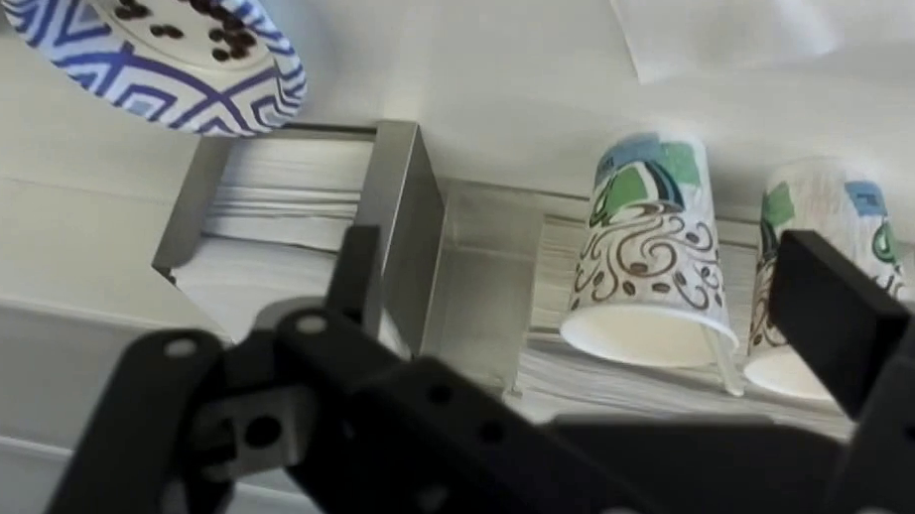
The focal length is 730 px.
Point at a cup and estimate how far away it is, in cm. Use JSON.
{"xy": [645, 320], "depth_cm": 37.2}
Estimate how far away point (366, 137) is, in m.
0.454
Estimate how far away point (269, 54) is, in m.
0.386
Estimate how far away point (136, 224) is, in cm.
63.4
